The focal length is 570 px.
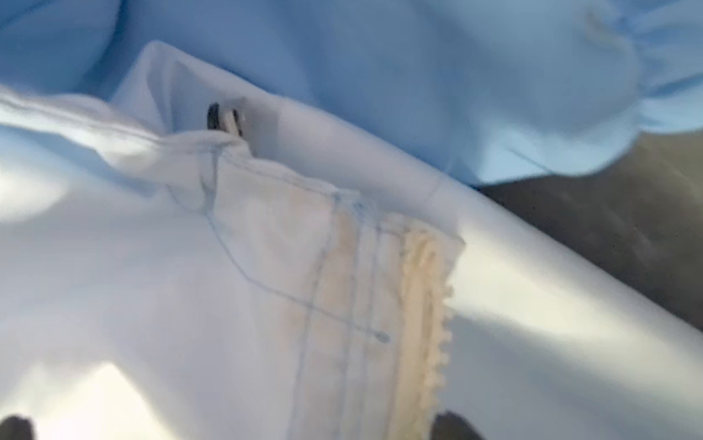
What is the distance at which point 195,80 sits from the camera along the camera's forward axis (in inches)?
5.94

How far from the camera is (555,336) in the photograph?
0.479 feet

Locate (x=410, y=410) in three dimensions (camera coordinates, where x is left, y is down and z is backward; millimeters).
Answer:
(-9, 31, -113)

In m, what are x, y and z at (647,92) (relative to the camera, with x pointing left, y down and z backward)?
(-0.051, -0.022, -0.113)

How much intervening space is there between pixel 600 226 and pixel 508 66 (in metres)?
0.06

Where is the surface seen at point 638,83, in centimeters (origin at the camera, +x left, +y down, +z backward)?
(-4.9, -2.4, -11.1)

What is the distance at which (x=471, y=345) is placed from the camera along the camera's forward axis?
14.9cm

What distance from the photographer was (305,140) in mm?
137

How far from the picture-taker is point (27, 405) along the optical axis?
0.416ft

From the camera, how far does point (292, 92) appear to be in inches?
5.97

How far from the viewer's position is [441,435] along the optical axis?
9.5 centimetres

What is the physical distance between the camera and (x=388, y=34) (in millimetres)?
135

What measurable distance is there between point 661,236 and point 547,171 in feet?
0.15

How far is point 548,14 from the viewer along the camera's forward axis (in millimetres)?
114

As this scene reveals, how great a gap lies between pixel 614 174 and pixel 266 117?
8.5 centimetres
